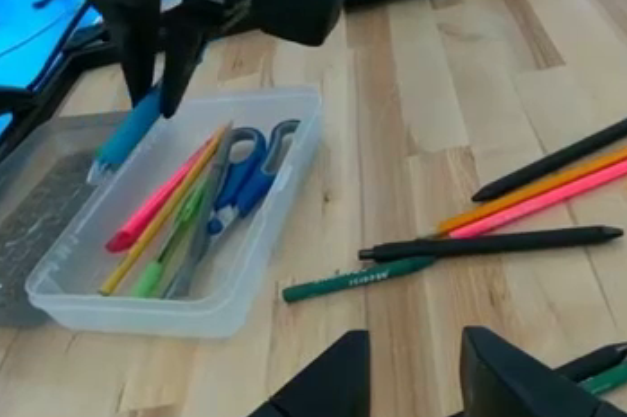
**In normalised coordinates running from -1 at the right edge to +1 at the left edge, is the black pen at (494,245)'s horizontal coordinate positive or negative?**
negative

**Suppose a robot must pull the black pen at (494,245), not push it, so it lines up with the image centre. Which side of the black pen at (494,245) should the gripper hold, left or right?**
left

